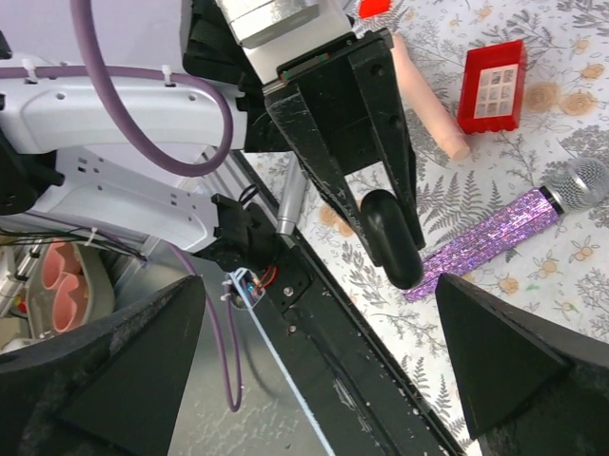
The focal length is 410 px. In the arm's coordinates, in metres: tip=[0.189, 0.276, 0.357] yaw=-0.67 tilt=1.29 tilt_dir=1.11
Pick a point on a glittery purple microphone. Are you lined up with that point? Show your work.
Glittery purple microphone: pixel (575, 190)
Spot straight below the gripper: (522, 344)
Gap right in the image ≈ 0.075 m
Gap up in the image ≈ 0.134 m
Image right, in the arm's axes = (cos(yaw), sin(yaw)) = (cos(-0.67), sin(-0.67)) = (0.784, -0.621)
Image up, in the arm's axes = (-sin(yaw), cos(yaw)) = (0.621, 0.784)
Move = gap right × image right + gap up × image up = 0.075 × (0.784, -0.621) + 0.134 × (0.621, 0.784) = (0.142, 0.058) m
New position = tip + move = (0.189, 0.276) + (0.142, 0.058) = (0.331, 0.334) m
Distance to move = √(0.142² + 0.058²) = 0.153 m
Lined up (within 0.02 m)? 0.153 ≥ 0.02, so no
